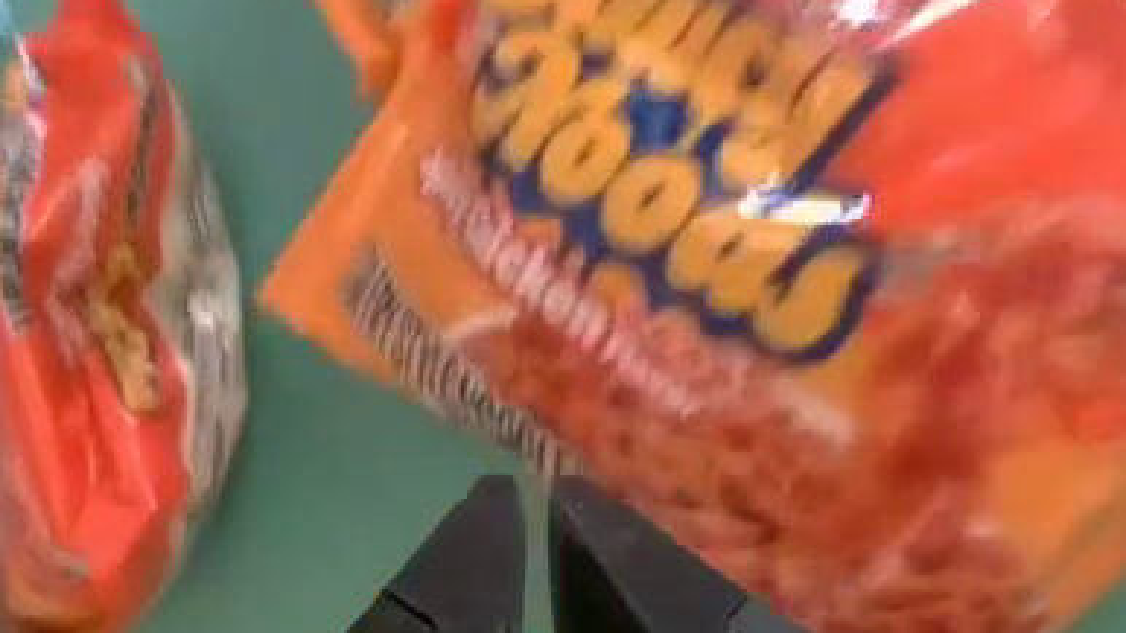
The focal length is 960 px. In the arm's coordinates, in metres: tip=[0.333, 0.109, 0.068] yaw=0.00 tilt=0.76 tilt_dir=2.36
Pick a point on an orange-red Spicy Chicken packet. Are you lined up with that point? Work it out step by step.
Orange-red Spicy Chicken packet: at (853, 255)
Where the gripper would land if it went straight down: (749, 527)
Offset right in the picture ≈ 0.028 m
Offset up in the picture ≈ 0.035 m
Picture right, in the arm's axes = (cos(yaw), sin(yaw)) = (cos(0.00), sin(0.00)) = (1.000, 0.000)
Picture up, in the arm's axes = (-sin(yaw), cos(yaw)) = (0.000, 1.000)
Move = offset right × picture right + offset up × picture up = 0.028 × (1.000, 0.000) + 0.035 × (0.000, 1.000) = (0.028, 0.035) m
Target = tip + move = (0.333, 0.109) + (0.028, 0.035) = (0.361, 0.144) m
Length of the move = √(0.028² + 0.035²) = 0.045 m
Lined up (within 0.02 m)? 0.045 ≥ 0.02, so no
